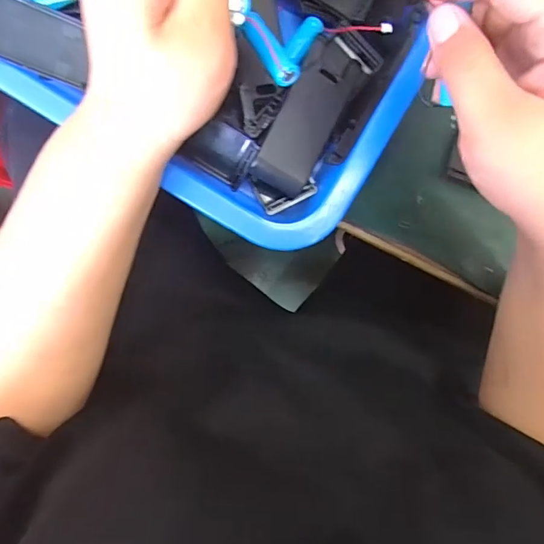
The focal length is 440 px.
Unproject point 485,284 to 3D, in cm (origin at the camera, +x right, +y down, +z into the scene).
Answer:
(15.7, 0.9, 32.3)

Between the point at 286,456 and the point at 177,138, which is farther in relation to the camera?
the point at 286,456

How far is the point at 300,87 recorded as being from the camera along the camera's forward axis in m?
0.280

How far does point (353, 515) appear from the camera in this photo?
0.752 feet

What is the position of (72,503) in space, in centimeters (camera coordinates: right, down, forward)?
(-9.6, 11.1, 21.1)

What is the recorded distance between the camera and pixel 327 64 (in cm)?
30.4

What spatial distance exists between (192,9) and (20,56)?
15.0 cm

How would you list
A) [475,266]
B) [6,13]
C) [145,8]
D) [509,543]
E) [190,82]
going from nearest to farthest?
[145,8]
[190,82]
[509,543]
[6,13]
[475,266]

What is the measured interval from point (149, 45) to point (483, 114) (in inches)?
5.85

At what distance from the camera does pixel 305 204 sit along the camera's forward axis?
0.301 m

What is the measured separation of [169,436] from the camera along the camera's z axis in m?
0.257

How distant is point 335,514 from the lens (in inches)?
8.99

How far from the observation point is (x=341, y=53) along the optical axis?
0.302m

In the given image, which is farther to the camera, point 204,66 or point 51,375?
point 51,375

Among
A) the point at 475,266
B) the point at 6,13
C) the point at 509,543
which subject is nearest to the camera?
the point at 509,543

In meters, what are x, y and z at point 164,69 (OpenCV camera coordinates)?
(-0.048, -0.090, 0.195)

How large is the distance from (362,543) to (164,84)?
238mm

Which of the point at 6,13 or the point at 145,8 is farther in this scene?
the point at 6,13

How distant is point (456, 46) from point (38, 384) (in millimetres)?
307

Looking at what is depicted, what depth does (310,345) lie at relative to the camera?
375mm

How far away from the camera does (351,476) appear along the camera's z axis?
0.254m

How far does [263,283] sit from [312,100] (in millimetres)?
801

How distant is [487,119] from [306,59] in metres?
0.135
